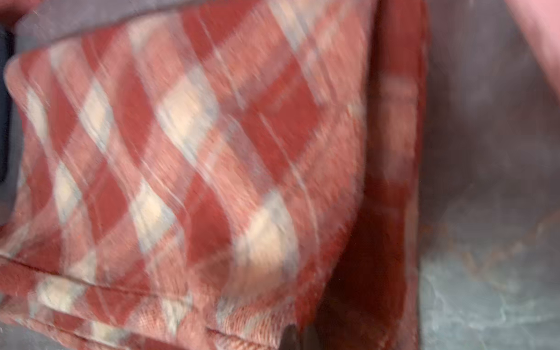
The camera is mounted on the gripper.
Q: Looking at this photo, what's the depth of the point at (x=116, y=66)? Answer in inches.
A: Looks like 10.0 in.
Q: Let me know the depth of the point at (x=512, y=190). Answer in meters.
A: I'd estimate 0.123 m.
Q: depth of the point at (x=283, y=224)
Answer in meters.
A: It's 0.150 m away.
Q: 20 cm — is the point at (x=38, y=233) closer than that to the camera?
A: no
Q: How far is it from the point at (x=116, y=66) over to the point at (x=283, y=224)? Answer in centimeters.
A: Close to 19.7 cm.
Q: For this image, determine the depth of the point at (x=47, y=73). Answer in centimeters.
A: It's 32.0 cm away.
